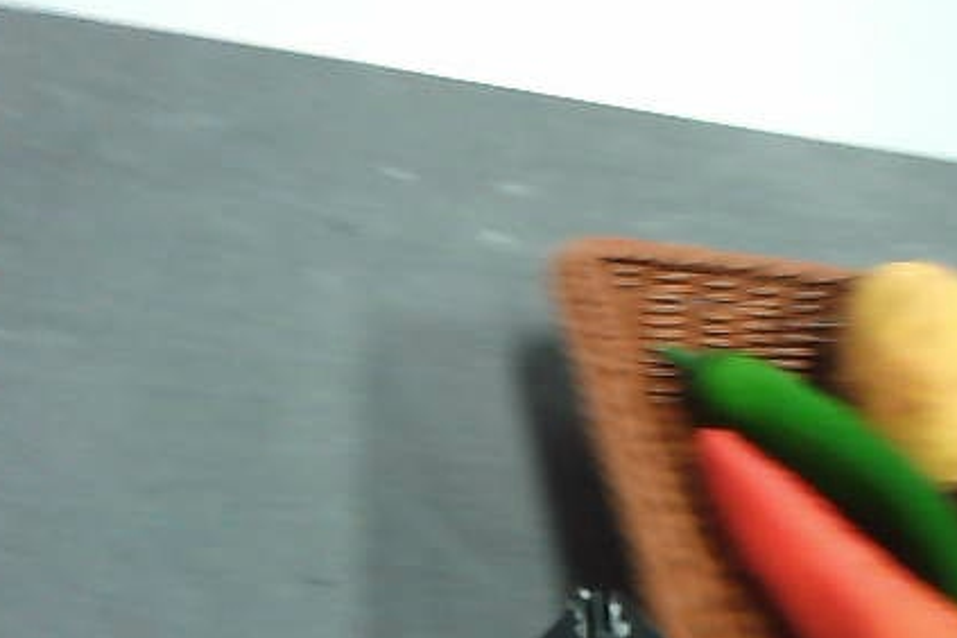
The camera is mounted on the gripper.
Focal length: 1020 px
Question: Suppose the picture is shown in a mirror. Does the yellow-brown potato at (933, 358) then appear on the right?
Answer: No

Question: For the yellow-brown potato at (933, 358) to come early in a sideways sweep across the picture, which side should the sweep start on, left or right?
Answer: Right

